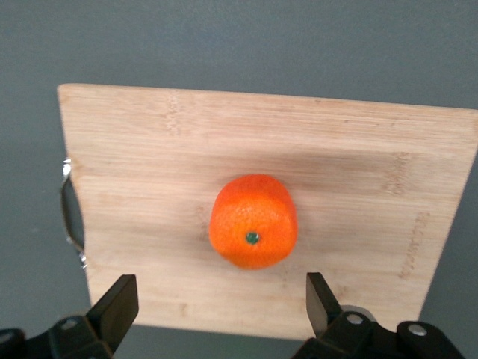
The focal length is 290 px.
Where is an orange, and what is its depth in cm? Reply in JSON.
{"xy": [253, 221], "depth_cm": 19.7}
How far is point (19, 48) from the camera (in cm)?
22.8
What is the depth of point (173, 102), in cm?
22.6
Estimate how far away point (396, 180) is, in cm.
23.4
